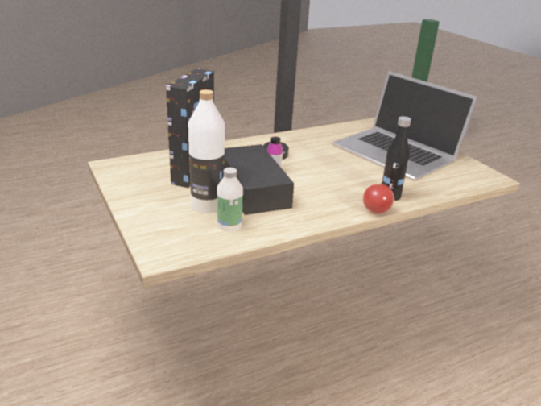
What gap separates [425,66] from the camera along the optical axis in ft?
9.136

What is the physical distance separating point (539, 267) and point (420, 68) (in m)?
1.163

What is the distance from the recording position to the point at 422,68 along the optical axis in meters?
2.782

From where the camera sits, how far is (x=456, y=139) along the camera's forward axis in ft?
5.574

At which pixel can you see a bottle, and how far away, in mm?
(229,201), 1253 mm

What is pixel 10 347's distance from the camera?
174.4 cm

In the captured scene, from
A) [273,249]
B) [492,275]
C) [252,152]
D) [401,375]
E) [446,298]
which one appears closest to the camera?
[273,249]

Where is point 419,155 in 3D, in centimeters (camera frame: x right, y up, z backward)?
(48.1, 15.3, -171.8)

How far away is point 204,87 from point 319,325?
3.181 feet

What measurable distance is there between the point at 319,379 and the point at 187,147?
2.835 feet

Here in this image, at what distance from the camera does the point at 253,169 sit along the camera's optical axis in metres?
1.425

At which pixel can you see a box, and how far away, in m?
(260, 180), 1.374 m

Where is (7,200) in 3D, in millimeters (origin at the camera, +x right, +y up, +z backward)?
(-1301, 14, -2570)

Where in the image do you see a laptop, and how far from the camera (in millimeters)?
(427, 126), 1762 millimeters

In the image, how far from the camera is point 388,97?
1.855m

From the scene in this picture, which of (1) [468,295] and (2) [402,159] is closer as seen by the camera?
(2) [402,159]

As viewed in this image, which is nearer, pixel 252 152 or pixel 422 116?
pixel 252 152

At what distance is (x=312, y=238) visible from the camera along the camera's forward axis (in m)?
1.309

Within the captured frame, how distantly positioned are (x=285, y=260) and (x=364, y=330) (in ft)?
1.611

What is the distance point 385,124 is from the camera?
1877 millimetres
